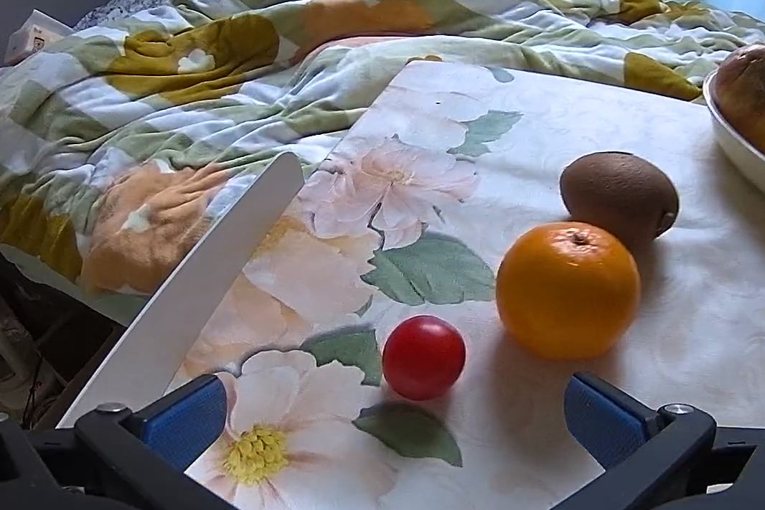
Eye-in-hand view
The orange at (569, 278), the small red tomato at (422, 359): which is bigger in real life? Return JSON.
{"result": "orange"}
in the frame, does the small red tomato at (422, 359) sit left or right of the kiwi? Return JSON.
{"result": "left"}
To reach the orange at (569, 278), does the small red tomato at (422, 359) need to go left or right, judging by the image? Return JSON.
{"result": "right"}
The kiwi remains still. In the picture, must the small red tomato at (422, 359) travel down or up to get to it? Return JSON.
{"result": "up"}
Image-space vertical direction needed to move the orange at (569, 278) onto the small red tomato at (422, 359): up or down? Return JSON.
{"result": "down"}
